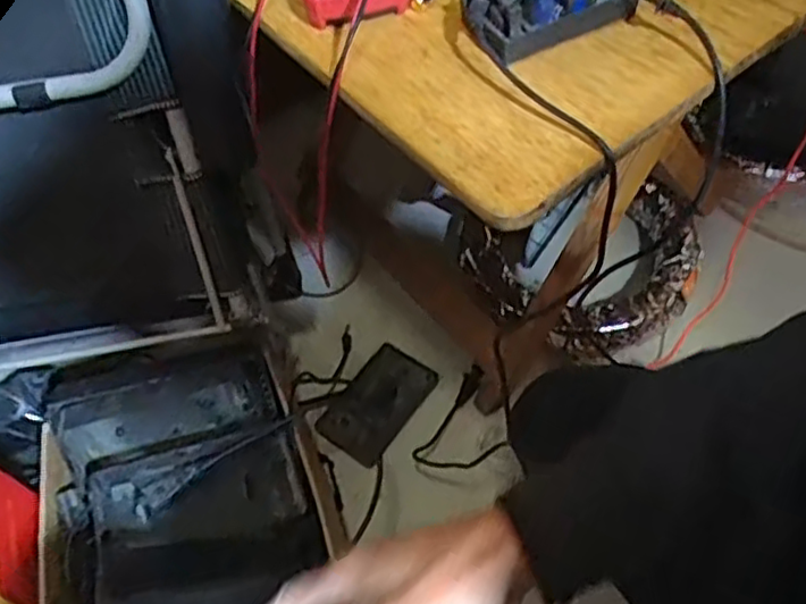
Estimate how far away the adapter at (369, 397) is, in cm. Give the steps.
Edge pixels: (411, 356), (339, 449)
Real span ≈ 16.0 cm
Span in pixels = sqrt((411 - 339)^2 + (449 - 356)^2) = 118 px
Focal length ≈ 750 px
Depth = focal length * real span / span in pixels = 750 * 16.0 / 118 = 101.7 cm
